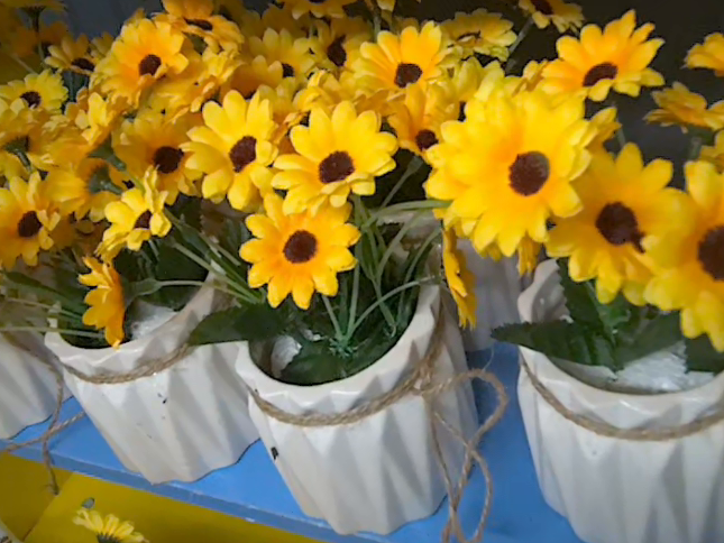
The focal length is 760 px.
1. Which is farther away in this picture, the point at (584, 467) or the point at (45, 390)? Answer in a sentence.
The point at (45, 390) sits farther back.
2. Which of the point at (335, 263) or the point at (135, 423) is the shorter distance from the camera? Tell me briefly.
Going with the point at (335, 263).
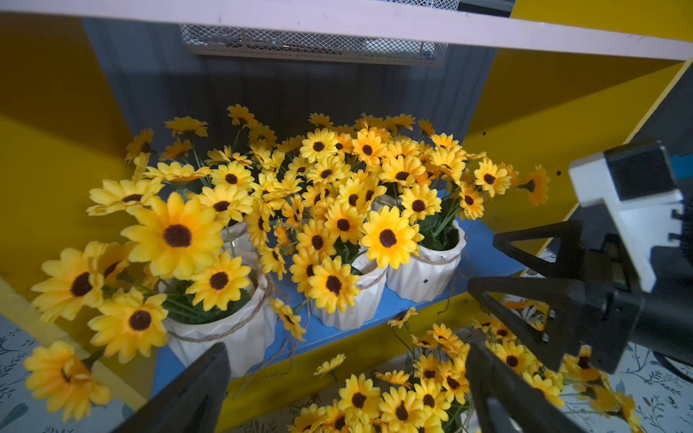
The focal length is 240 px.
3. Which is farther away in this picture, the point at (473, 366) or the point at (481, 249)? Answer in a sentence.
The point at (481, 249) sits farther back.
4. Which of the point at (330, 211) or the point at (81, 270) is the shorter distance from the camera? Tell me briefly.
Going with the point at (81, 270).
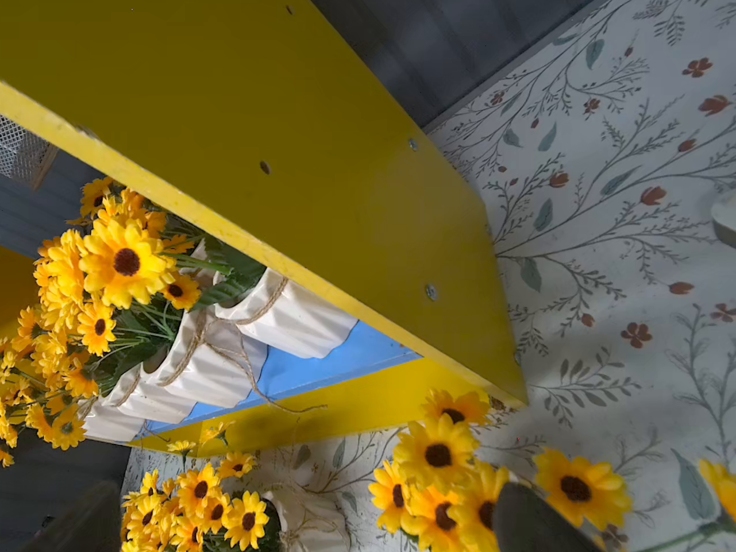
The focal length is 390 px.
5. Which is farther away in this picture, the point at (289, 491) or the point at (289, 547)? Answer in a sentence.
The point at (289, 491) sits farther back.
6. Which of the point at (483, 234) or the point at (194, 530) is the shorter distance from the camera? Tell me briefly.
Going with the point at (194, 530).
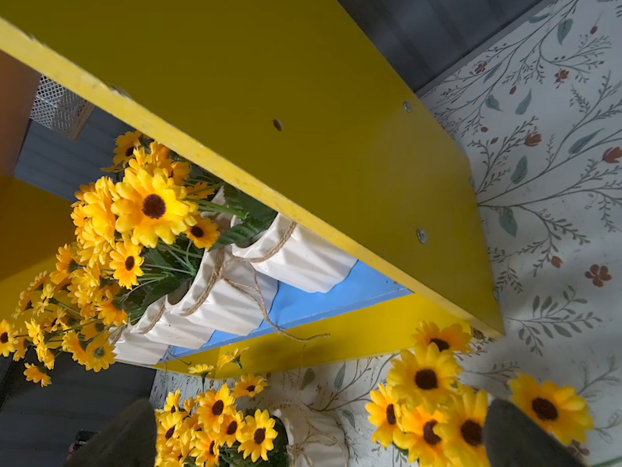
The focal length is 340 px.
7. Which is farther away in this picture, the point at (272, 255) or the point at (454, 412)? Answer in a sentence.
The point at (272, 255) sits farther back.
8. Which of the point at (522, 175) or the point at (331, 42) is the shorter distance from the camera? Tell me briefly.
Going with the point at (331, 42).
